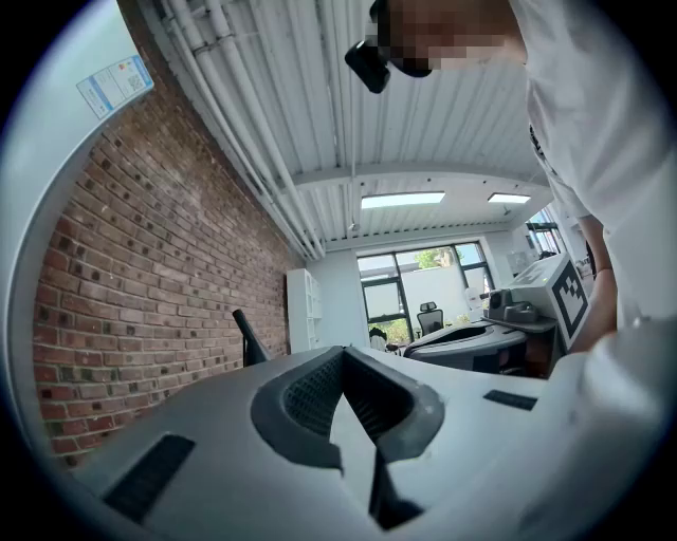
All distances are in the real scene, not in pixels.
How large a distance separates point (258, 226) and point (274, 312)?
0.98 m

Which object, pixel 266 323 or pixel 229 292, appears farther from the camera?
pixel 266 323

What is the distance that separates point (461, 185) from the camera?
217.7 centimetres

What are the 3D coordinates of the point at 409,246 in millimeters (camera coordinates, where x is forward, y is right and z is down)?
(3629, 1649, -531)

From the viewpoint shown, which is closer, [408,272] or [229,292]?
[229,292]

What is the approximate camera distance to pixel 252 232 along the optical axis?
1485 millimetres

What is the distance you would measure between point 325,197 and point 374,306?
2.45 m

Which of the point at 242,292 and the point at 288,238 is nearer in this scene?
the point at 242,292

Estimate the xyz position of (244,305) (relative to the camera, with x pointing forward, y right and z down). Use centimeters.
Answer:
(120.8, -80.3, 31.1)

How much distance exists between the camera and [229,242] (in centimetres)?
110.4

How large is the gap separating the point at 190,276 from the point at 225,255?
370 millimetres

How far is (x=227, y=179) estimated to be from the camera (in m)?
1.10

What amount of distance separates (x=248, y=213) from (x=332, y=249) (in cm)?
225.8

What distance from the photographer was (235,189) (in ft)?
3.96

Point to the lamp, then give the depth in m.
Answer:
(251, 341), 0.555 m

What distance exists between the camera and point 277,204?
5.984 feet

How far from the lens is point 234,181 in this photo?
119.2cm

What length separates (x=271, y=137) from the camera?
3.300 feet
